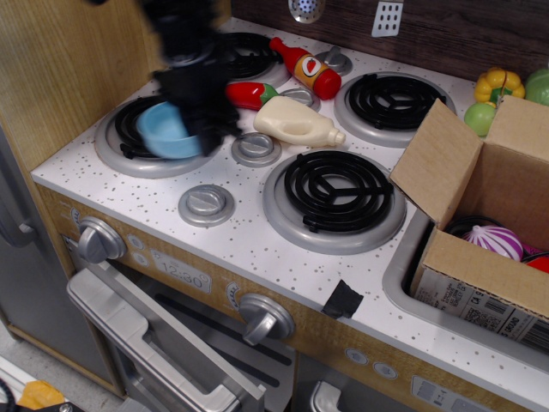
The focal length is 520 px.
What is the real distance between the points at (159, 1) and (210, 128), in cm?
10.9
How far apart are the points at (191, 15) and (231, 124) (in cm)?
9.9
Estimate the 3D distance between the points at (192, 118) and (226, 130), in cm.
4.7
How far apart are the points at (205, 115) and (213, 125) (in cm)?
1.2
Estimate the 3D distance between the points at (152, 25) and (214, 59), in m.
0.055
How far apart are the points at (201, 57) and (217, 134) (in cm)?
9.4
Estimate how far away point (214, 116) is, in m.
0.449
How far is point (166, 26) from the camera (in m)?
0.384
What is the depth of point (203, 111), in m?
0.449
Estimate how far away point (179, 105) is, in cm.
45.9
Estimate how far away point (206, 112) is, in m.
0.447
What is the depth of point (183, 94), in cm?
44.1
